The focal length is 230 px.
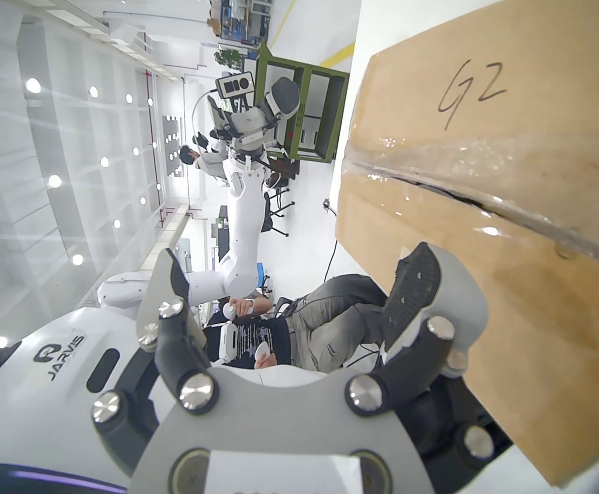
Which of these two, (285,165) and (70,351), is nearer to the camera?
(70,351)

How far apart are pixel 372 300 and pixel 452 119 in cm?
89.3

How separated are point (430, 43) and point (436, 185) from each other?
0.383 ft

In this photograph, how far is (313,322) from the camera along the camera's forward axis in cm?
101.8

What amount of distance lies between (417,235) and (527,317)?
93mm

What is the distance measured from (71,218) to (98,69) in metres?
3.06

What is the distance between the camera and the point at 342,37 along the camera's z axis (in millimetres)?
1870

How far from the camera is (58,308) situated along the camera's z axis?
367.9 centimetres

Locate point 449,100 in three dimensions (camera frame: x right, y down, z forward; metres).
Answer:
(0.111, -0.102, 0.151)

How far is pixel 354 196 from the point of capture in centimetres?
27.9

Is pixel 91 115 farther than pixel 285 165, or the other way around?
pixel 91 115

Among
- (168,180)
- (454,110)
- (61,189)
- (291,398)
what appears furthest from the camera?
(168,180)

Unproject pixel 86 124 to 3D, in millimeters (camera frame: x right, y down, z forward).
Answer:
(-4015, -2253, 3978)

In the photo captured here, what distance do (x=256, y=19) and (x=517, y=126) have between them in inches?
241.16

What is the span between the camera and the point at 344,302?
3.099 feet

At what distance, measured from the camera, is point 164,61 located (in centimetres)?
521.5

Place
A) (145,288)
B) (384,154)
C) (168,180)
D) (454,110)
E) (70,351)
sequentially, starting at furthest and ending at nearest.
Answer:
(168,180), (145,288), (70,351), (384,154), (454,110)

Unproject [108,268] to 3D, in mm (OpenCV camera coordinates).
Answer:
(-3996, 580, 4627)

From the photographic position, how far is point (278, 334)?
103.1 centimetres

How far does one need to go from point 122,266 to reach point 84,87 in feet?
12.15

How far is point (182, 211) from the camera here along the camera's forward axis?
6070 mm

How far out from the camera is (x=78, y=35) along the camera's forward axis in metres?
3.50

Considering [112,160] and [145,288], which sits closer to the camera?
[145,288]
